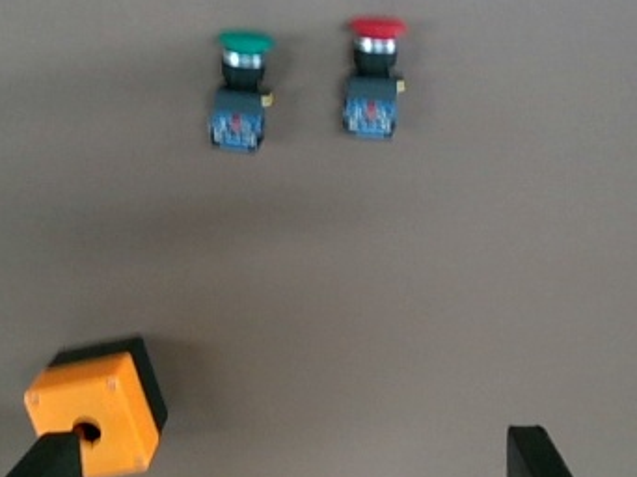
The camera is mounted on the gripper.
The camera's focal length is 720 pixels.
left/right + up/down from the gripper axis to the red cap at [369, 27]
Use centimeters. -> right by 3, up by 12
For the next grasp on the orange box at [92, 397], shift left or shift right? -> left
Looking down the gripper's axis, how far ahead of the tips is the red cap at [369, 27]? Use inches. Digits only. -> 13
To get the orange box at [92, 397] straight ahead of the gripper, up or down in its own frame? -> down
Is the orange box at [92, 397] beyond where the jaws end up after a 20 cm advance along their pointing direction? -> Yes
